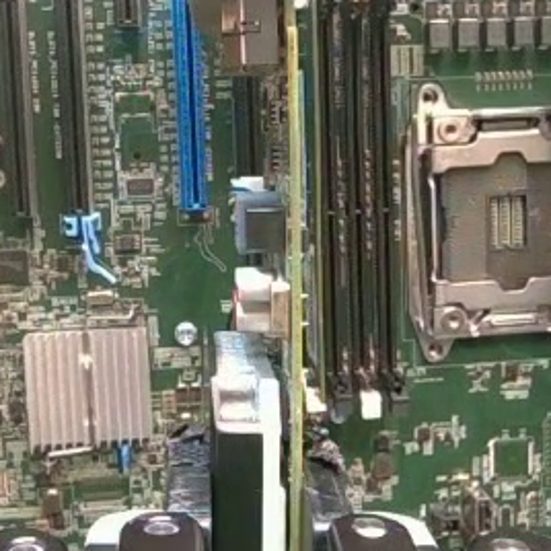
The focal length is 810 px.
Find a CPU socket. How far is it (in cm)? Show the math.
Pixel: (504, 181)
Edge pixels: (503, 110), (509, 334)
Apparent size = √((509 - 503)² + (334 - 110)²) = 224 px
Real size ≈ 8.3 cm
Depth = focal length · real size / apparent size = 810 · 8.3 / 224 = 30.0 cm
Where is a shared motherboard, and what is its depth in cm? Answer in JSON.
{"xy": [517, 274], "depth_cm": 30.1}
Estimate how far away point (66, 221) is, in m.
0.279
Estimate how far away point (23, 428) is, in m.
0.297
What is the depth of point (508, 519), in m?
0.313
